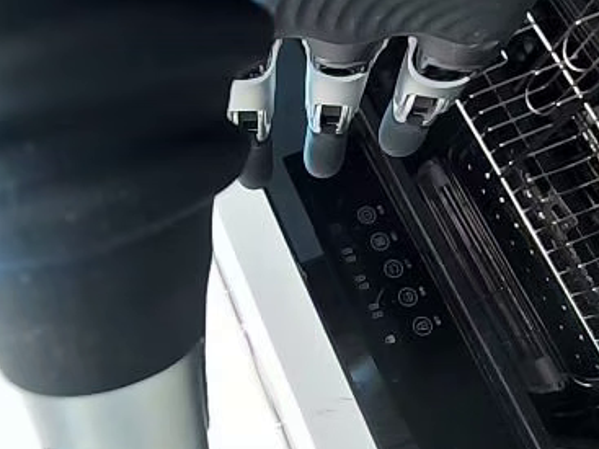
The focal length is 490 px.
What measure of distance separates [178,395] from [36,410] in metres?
0.020

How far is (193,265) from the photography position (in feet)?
0.210

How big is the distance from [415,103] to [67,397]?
0.139 metres

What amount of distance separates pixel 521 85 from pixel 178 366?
0.648m

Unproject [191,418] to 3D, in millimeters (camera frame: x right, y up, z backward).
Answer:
(-16, -29, -70)

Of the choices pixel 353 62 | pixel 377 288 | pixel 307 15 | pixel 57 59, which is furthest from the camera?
pixel 377 288

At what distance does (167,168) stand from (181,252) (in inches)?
0.46

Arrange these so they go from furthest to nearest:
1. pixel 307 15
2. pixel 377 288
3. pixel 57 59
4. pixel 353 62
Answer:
pixel 377 288 > pixel 353 62 > pixel 307 15 > pixel 57 59

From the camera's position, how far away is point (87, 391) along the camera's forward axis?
0.058m

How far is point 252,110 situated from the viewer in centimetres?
15.1

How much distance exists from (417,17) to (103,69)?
0.054m

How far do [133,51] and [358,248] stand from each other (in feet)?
1.553

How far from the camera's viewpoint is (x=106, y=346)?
5.7cm

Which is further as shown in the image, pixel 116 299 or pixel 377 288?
pixel 377 288

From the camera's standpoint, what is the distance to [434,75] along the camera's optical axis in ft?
0.505

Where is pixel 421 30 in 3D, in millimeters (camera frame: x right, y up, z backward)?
(19, 31, -88)

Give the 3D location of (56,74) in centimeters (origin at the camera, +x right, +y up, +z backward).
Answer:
(-2.3, 1.4, -4.5)

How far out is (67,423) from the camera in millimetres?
60

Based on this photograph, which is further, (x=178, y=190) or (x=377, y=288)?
(x=377, y=288)

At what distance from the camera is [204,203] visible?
0.062 m

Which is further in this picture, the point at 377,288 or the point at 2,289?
the point at 377,288

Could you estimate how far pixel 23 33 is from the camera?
43mm

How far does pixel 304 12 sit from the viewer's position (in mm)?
78
